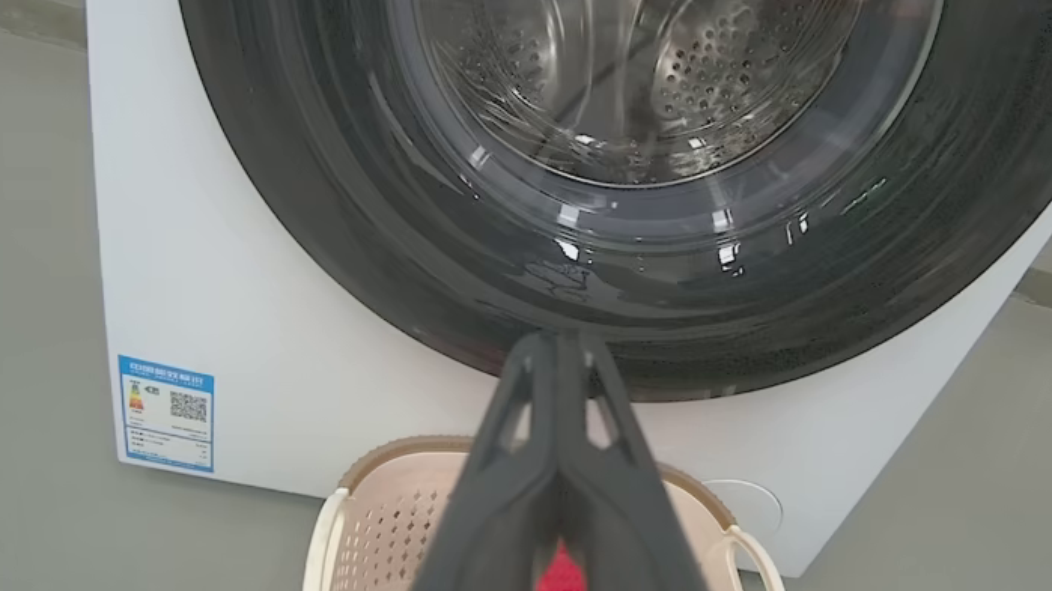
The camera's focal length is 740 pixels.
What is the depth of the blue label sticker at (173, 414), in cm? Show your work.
True size ≈ 6.3 cm
Edges: (122, 414), (212, 414)
Size in pixels = 212 - 122 = 90 px
Distance = focal length × true size / size in pixels = 740 × 6.3 / 90 = 51.8 cm
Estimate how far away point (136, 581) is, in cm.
44.2
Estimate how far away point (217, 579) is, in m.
0.461
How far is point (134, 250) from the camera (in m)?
0.425
